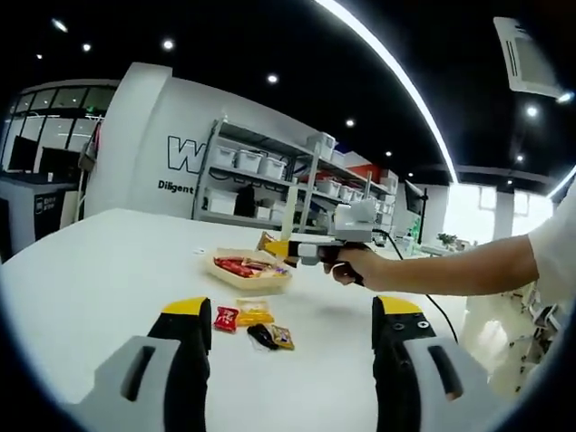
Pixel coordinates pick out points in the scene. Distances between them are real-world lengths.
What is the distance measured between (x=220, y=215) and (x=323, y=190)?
1.776 m

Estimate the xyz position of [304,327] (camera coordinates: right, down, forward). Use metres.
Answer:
(0.024, 0.169, 0.254)

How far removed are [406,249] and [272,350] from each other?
1.310 metres

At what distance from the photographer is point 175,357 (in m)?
0.049

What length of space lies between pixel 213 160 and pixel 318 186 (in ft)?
6.001

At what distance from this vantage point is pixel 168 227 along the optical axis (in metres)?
0.684

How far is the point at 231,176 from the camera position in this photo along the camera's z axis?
2.713 metres

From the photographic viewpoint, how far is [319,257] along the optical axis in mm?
312

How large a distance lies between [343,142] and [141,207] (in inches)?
159.63

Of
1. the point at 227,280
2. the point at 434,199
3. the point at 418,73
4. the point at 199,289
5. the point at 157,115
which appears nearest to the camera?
the point at 199,289

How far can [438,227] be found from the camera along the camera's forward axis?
405.7cm

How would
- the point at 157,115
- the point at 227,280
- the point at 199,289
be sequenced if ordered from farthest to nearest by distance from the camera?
the point at 157,115, the point at 227,280, the point at 199,289

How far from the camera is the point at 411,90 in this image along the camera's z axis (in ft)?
5.014

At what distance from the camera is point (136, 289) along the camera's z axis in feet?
0.716

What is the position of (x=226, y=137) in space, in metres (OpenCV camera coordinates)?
(-0.916, -1.164, 2.562)

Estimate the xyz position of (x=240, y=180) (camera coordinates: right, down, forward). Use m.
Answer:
(-0.726, -0.542, 2.851)

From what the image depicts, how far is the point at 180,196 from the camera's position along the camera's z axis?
2380mm

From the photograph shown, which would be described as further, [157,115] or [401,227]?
[401,227]

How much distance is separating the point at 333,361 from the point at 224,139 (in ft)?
9.486

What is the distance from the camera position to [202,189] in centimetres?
205.1

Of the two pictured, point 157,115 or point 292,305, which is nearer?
point 292,305

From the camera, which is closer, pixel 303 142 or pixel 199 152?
pixel 199 152

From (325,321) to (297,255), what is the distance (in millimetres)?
123
